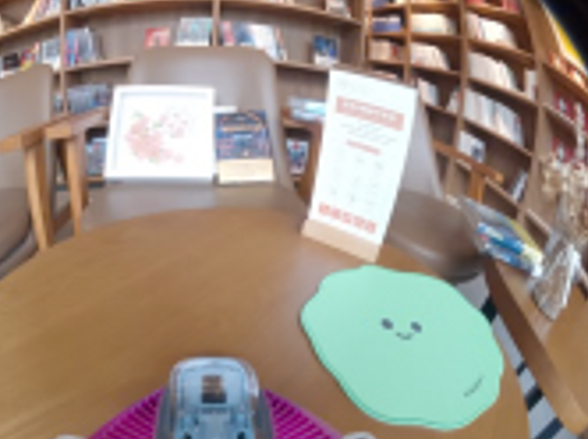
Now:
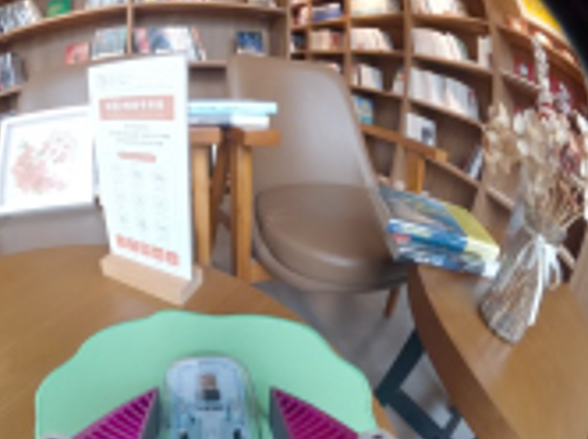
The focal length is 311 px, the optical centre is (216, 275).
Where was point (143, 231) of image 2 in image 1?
[350, 203]
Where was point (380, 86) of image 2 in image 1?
[436, 102]
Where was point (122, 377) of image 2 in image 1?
[360, 306]
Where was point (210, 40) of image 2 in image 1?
[289, 41]
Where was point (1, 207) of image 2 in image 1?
[114, 171]
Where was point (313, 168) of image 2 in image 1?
hidden
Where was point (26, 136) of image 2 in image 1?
[141, 106]
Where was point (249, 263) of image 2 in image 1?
hidden
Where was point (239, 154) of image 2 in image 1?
hidden
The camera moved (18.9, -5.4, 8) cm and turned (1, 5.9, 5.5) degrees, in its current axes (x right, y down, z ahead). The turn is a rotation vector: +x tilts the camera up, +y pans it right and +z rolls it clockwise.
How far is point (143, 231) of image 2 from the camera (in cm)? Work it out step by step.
Same point in image 1: (350, 203)
Lens distortion: too large to triangulate
Depth by eye: about 28.8 cm
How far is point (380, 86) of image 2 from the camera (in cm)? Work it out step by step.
Same point in image 1: (436, 102)
Lens distortion: too large to triangulate
Depth by eye: about 209.2 cm
